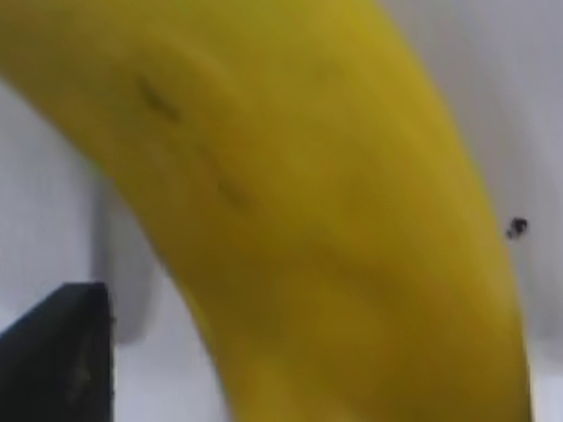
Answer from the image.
Between pixel (17, 276) and pixel (24, 404), which is nearer the lens? Answer in a sentence.
=> Pixel (24, 404) is closer.
whats closer to the camera pixel (167, 123) or pixel (523, 251)
Answer in a sentence.
=> Pixel (167, 123) is closer to the camera.
need distance pixel (523, 251) to pixel (64, 357)
Use cm. Tell me briefly.
=> Just about 6.4 centimeters.
Determine the distance from pixel (26, 37) to pixel (207, 165). Use cm. Answer in a sentence.
=> I'd say 2.4 centimeters.
What's the distance to pixel (207, 165) from the camera position? Use cm. Tell me briefly.
=> About 9.8 centimeters.
Quick one: depth of pixel (26, 37)? Use cm. Answer in a sentence.
=> I'd say 10.0 centimeters.
Compute the depth of pixel (64, 357) in camera coordinates. Use cm. Tell me briefly.
=> Somewhere near 10.5 centimeters.
